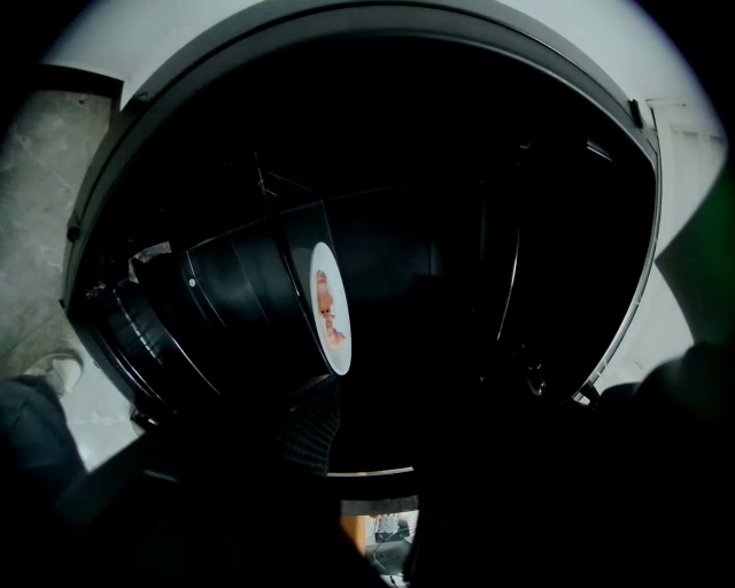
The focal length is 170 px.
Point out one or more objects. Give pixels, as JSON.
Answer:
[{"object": "shoe", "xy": [52, 371]}]

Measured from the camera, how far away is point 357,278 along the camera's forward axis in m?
0.39

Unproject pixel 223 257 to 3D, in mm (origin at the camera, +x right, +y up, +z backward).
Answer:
(-349, 86, -342)

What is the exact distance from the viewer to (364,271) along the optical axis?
37.9cm

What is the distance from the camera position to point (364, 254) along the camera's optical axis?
0.36 m

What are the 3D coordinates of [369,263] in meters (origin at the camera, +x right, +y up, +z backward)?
(0.002, 0.064, -0.370)

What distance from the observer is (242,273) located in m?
0.36

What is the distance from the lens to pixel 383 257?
14.36 inches

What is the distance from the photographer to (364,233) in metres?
0.34

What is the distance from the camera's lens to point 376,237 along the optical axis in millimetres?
344

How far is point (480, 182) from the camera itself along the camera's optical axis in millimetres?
292
